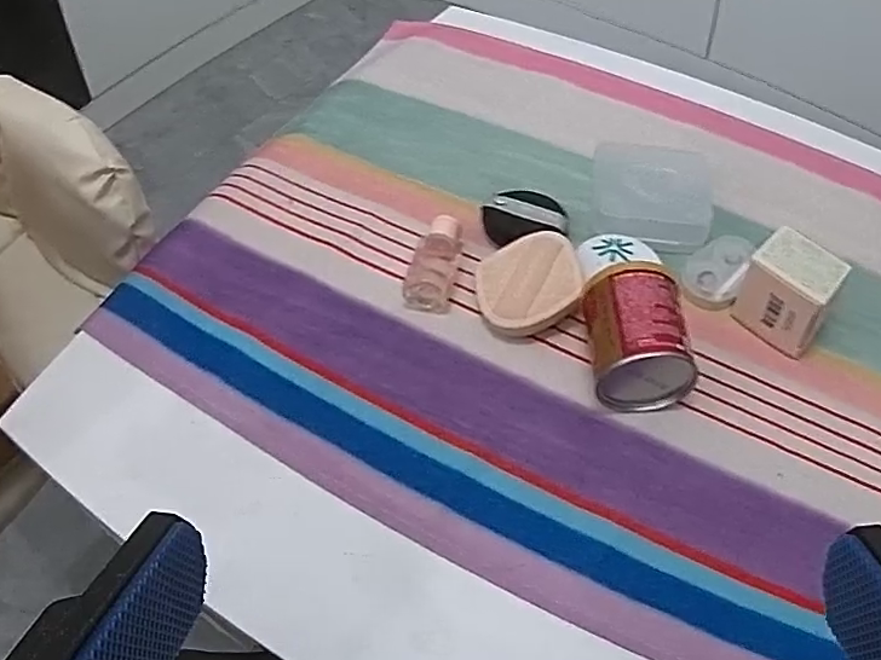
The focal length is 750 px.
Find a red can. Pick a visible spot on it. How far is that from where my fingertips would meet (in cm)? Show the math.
Where the fingertips would meet: pixel (514, 518), depth: about 12.9 cm
Red can: pixel (637, 331), depth: about 37.3 cm
Ahead = object depth - fingertip depth = 37.3 - 12.9 = 24.4 cm
Right of the fingertips: about 6.4 cm
Down from the fingertips: about -2.7 cm
Straight-line distance = sqrt(ahead^2 + right^2 + down^2) = sqrt(24.4^2 + 6.4^2 + (-2.7)^2) = 25.4 cm
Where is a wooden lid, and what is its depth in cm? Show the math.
Location: (529, 283)
Edges: (480, 309), (577, 261)
Span in pixels = sqrt((577 - 480)^2 + (309 - 261)^2) = 108 px
Real span: about 6.3 cm
Depth = focal length * real span / span in pixels = 750 * 6.3 / 108 = 43.8 cm
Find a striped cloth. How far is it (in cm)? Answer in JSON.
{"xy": [677, 533], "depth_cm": 35.7}
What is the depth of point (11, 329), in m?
0.49
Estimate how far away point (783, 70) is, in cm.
123.6
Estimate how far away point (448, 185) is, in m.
0.51
